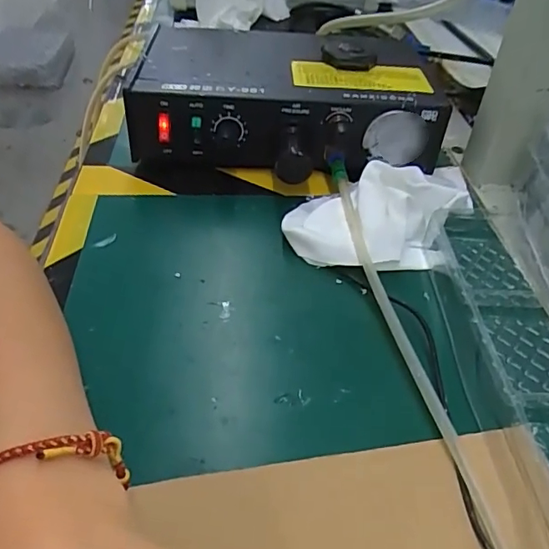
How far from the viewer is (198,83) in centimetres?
37.4

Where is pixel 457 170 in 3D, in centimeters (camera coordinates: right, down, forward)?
(15.1, -8.6, 42.5)

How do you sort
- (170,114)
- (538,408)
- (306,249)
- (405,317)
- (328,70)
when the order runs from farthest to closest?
(328,70), (170,114), (306,249), (405,317), (538,408)

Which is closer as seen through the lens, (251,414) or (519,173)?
(251,414)

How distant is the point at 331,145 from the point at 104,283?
0.632 ft

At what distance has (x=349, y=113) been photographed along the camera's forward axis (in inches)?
14.70

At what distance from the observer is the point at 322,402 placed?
25.8 cm

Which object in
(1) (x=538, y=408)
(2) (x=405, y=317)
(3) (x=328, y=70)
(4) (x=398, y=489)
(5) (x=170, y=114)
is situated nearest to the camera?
(4) (x=398, y=489)

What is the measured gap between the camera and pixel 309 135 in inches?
15.11

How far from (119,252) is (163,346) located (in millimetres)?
87

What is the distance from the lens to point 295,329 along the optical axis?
29.0cm

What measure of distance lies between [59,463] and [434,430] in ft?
0.547

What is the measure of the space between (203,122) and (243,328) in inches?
6.61

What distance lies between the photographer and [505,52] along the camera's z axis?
36.0 centimetres

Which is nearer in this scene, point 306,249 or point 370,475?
point 370,475

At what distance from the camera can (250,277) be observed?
31.9 centimetres

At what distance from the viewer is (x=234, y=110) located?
14.54 inches

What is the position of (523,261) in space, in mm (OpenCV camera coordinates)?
(163, -9, 338)

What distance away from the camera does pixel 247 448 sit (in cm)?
23.6

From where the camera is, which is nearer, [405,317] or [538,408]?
[538,408]

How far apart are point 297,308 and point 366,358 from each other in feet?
0.169

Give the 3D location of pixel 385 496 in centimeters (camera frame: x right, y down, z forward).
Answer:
(5.0, 9.9, 23.1)

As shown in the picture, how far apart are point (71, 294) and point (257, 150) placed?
0.580ft
